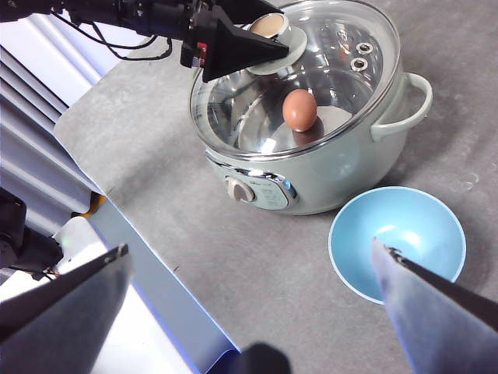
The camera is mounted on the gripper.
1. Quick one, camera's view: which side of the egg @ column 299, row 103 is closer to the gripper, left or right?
left
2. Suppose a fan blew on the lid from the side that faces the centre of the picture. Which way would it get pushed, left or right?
right
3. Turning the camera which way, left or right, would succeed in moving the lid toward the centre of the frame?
right
